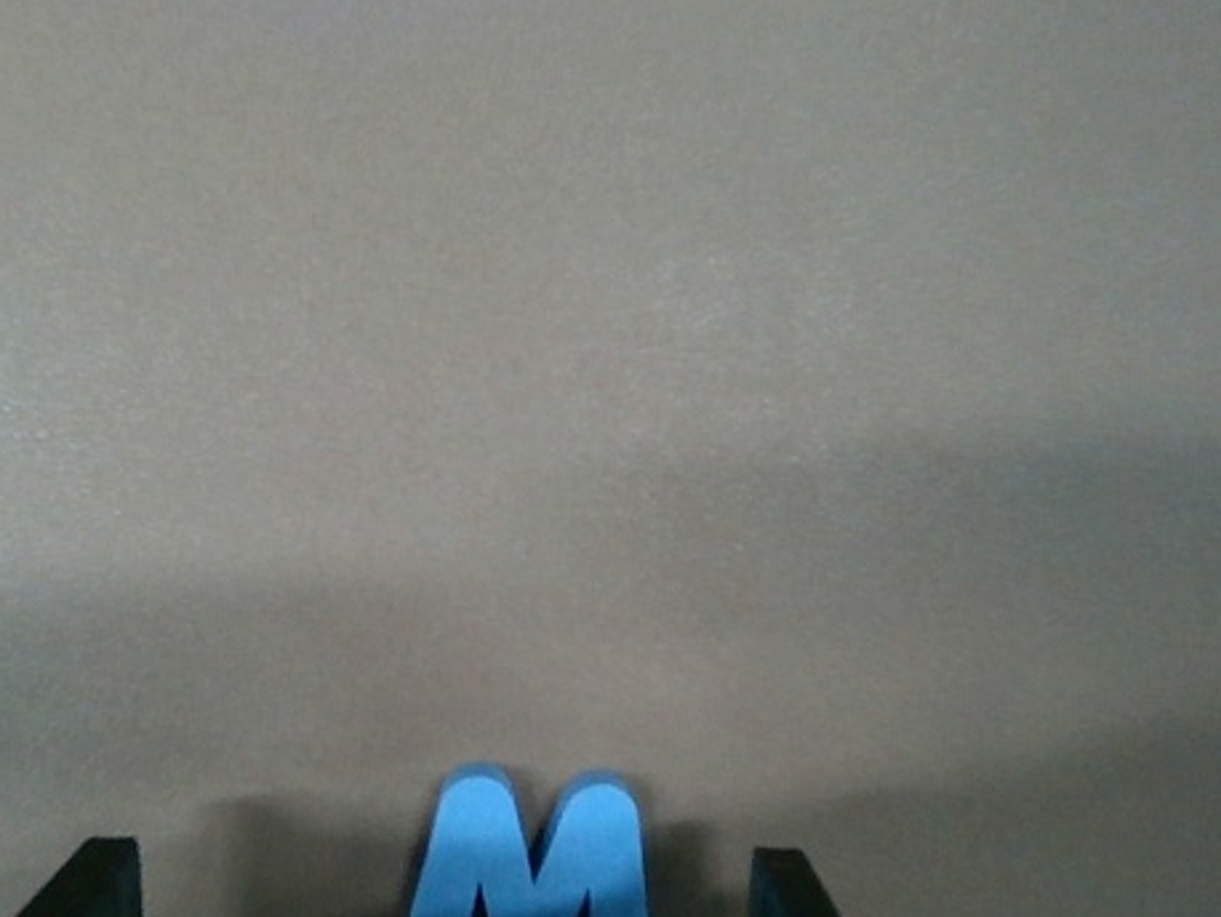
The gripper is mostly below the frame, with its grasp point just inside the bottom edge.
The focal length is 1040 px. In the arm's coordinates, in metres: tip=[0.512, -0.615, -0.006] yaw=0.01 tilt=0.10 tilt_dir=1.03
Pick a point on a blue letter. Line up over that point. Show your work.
Blue letter: pixel (590, 867)
Spot straight below the gripper: (447, 897)
Gap right in the image ≈ 0.022 m
Gap up in the image ≈ 0.006 m
Image right, in the arm's axes = (cos(yaw), sin(yaw)) = (cos(0.01), sin(0.01)) = (1.000, 0.010)
Image up, in the arm's axes = (-sin(yaw), cos(yaw)) = (-0.010, 1.000)
Move = gap right × image right + gap up × image up = 0.022 × (1.000, 0.010) + 0.006 × (-0.010, 1.000) = (0.022, 0.006) m
Target = tip + move = (0.512, -0.615) + (0.022, 0.006) = (0.534, -0.609) m
Length of the move = √(0.022² + 0.006²) = 0.023 m
Lined up before the move (within 0.02 m)? 0.023 ≥ 0.02, so no
